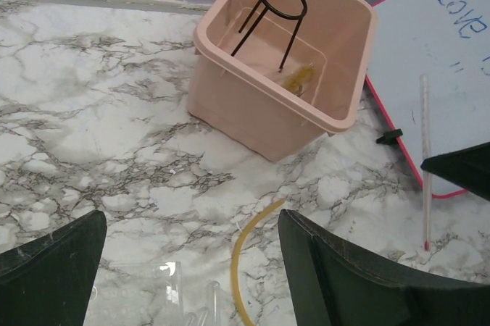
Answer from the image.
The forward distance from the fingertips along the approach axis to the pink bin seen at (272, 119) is 22.9 cm.
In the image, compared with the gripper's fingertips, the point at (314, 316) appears lower.
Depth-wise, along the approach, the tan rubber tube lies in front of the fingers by 8.3 cm.
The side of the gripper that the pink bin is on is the right.
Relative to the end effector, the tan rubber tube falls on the right.
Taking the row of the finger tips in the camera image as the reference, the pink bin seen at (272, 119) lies above it.
